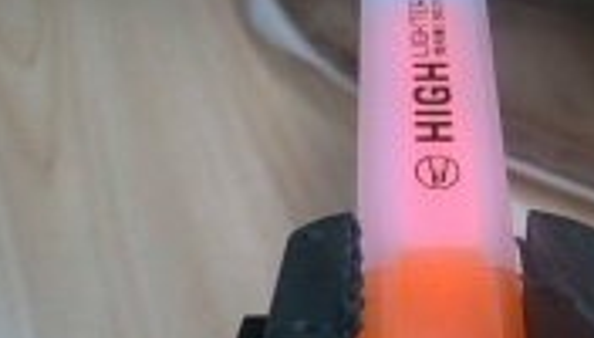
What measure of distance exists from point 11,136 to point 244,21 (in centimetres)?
7.3

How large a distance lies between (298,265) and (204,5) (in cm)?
16.2

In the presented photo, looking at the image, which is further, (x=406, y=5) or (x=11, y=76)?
(x=11, y=76)

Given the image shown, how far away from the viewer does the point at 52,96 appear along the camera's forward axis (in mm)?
220

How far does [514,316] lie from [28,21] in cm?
19.7

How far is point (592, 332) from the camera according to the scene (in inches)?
2.64

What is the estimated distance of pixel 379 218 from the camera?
0.095 meters

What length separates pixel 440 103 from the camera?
0.356 ft

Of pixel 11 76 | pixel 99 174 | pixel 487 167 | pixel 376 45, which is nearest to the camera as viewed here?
pixel 487 167

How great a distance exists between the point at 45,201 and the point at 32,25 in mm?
65

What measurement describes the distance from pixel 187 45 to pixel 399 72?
0.121 m

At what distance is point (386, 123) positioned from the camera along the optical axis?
106 millimetres

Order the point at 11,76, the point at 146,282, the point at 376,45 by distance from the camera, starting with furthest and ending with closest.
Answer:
1. the point at 11,76
2. the point at 146,282
3. the point at 376,45

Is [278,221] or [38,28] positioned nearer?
[278,221]

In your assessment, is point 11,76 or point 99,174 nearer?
point 99,174

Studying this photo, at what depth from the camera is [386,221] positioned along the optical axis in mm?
94

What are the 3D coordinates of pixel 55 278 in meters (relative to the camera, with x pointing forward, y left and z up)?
(0.186, 0.059, -0.027)

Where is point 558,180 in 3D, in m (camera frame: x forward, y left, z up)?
(0.177, -0.065, -0.003)

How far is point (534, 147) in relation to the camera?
0.182 metres

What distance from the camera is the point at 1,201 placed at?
0.661 ft

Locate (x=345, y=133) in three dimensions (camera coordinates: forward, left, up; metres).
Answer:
(0.198, -0.014, 0.009)

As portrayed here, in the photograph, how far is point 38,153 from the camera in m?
0.209

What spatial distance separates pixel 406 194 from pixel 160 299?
0.326 feet
